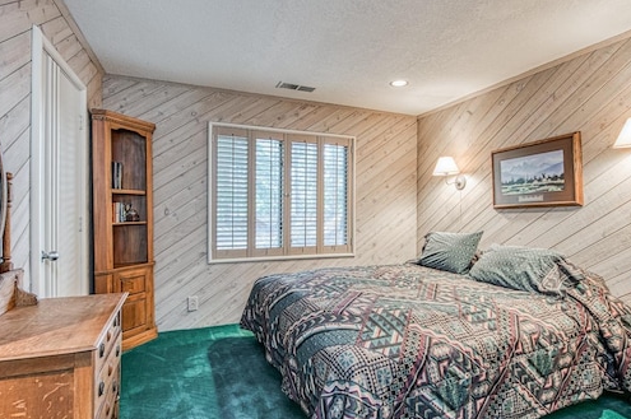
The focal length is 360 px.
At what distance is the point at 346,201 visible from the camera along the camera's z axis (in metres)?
4.61

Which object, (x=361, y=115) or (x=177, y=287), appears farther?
(x=361, y=115)

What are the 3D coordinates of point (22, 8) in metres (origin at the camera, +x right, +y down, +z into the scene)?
(-1.45, -1.00, 1.89)

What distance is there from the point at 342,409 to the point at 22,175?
1955 millimetres

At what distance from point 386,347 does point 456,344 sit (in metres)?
0.39

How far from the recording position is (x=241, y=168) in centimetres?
409

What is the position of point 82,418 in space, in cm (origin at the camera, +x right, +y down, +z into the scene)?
(-72, 65, 117)

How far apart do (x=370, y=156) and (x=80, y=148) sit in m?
3.08

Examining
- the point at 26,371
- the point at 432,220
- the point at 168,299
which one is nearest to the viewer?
the point at 26,371

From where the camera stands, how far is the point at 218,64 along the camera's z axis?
3330 mm

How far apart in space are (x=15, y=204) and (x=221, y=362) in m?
1.87

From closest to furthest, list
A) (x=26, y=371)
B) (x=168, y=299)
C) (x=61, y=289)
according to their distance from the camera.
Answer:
(x=26, y=371), (x=61, y=289), (x=168, y=299)

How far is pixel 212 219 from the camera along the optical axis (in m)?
3.95

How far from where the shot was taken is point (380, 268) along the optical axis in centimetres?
349

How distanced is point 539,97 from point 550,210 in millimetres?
1023

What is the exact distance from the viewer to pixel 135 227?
370 centimetres

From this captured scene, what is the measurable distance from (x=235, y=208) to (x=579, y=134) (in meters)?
3.31

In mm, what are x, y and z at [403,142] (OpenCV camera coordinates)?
(1198, -913, 4859)

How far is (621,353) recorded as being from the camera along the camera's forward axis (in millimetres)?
2194

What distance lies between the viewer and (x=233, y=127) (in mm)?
4048

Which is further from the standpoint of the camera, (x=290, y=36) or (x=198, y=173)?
(x=198, y=173)

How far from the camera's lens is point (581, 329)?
217cm
